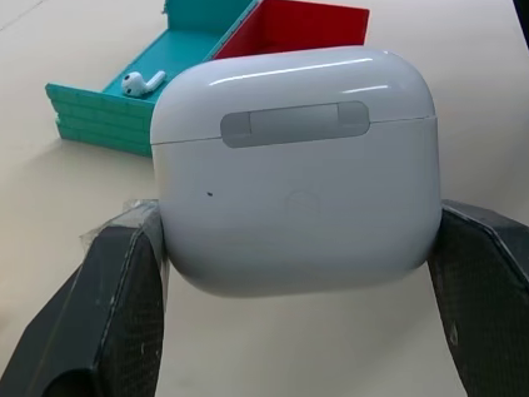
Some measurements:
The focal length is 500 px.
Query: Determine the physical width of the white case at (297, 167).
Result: 51 mm.
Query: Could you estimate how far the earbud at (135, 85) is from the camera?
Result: 300 mm.
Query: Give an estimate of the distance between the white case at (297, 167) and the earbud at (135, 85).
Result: 234 mm.
